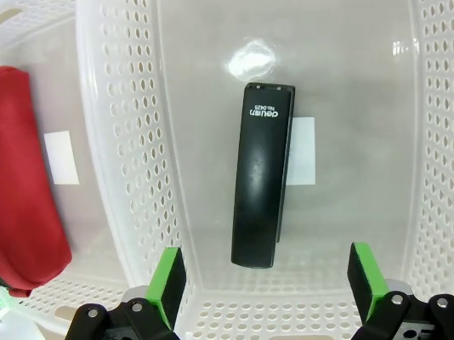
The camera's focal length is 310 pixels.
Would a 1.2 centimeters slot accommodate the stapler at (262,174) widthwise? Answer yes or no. No
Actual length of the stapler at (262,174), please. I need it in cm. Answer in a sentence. Based on the photo, the length of the stapler at (262,174) is estimated at 11.5 centimeters.
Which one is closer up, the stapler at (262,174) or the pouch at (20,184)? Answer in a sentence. Of the stapler at (262,174) and the pouch at (20,184), the lower depth value goes to the stapler.
